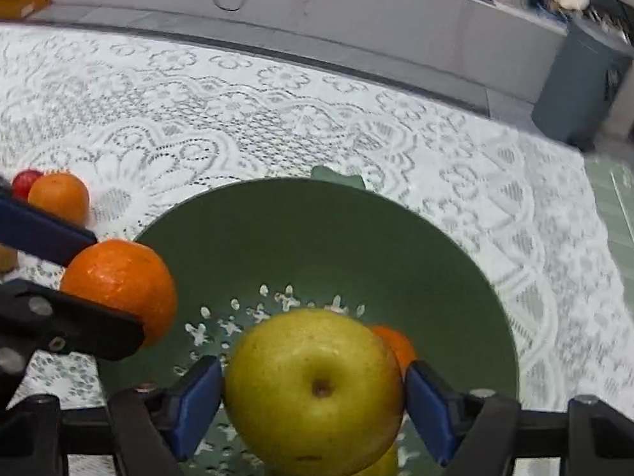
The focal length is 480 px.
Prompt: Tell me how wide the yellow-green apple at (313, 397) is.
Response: It's about 2.0in across.

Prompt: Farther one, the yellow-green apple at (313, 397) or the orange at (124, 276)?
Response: The orange is further.

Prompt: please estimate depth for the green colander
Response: The green colander sits about 11.5in away.

